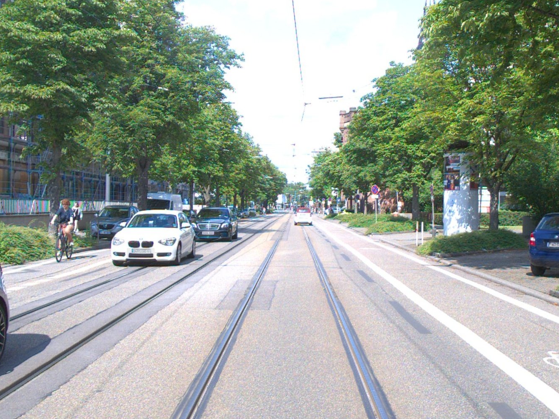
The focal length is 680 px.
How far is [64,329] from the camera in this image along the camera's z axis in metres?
8.45

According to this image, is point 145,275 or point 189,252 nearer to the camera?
point 145,275

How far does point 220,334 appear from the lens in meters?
8.29

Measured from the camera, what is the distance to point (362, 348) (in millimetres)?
7455

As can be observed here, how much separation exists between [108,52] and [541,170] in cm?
2036

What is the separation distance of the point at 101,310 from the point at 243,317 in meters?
2.18

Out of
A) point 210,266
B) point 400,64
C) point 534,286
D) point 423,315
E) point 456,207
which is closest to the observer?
point 423,315

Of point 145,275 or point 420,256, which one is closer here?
point 145,275

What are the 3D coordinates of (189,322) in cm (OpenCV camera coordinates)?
(-120, 143, 906)

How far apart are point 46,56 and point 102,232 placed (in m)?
11.1

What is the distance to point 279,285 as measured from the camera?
1351 centimetres

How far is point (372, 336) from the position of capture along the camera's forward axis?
319 inches

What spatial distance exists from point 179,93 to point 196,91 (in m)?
0.90

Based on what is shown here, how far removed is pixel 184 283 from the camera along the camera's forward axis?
44.9 feet

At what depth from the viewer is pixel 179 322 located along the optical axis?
915cm

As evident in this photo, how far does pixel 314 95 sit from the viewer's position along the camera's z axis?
4650 cm

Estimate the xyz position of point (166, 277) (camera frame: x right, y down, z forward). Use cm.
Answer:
(-248, 142, 1499)

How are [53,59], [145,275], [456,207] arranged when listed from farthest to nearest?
[456,207]
[53,59]
[145,275]

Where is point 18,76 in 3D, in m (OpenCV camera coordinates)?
(-8.45, -4.12, 22.22)

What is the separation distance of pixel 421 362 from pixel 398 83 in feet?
125

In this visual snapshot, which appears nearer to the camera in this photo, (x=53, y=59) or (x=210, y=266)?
(x=210, y=266)

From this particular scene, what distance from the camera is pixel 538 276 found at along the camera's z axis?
624 inches

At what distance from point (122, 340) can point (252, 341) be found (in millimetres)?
1491
